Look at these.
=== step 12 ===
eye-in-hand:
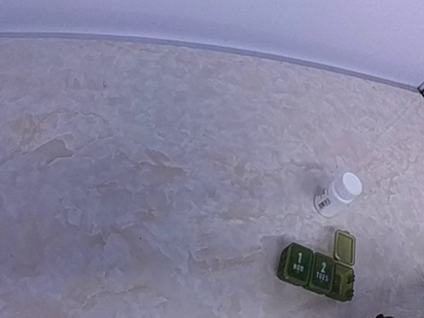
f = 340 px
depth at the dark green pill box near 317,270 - 327 millimeters
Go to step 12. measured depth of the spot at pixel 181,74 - 462 millimeters
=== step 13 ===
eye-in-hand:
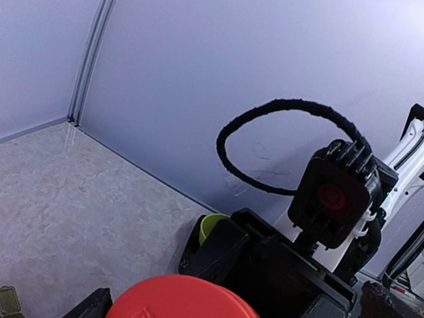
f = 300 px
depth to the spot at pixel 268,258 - 166 millimeters
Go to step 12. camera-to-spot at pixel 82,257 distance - 285 millimeters
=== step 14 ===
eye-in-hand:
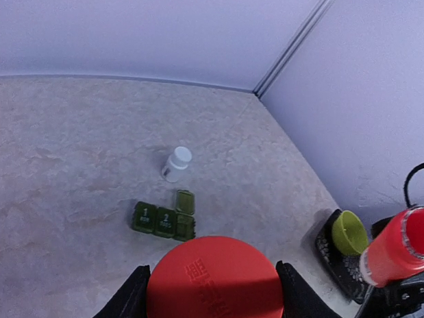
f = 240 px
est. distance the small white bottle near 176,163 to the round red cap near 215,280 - 296 millimeters
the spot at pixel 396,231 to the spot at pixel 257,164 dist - 428 millimeters
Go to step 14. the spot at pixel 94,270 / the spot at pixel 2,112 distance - 306 millimeters
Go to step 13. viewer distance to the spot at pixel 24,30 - 515 millimeters
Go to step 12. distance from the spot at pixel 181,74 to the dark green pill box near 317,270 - 306 millimeters
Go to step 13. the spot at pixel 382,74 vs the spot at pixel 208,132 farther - the spot at pixel 208,132
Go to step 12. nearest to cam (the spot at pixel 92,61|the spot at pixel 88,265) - the spot at pixel 88,265
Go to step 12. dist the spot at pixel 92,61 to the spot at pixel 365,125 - 440 millimeters
